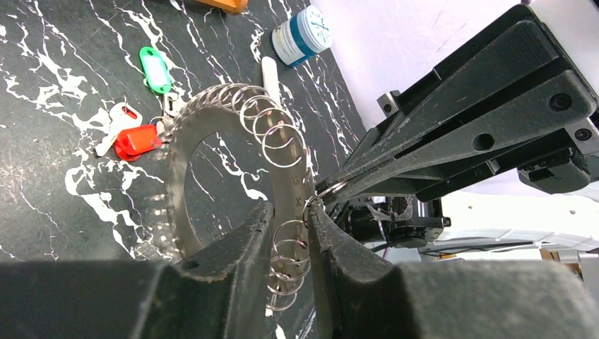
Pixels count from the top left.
The estimate for the length of the red-headed key at (137, 141) is 3.8 cm.
The real-world width of the red-headed key at (137, 141) is close to 2.4 cm.
Comparing the green-headed key at (155, 68) with the white tube at (272, 70), the nearer to the camera is the green-headed key.
The estimated distance from the blue-white lidded jar at (304, 36) to the red-headed key at (137, 141) is 28.4 cm.
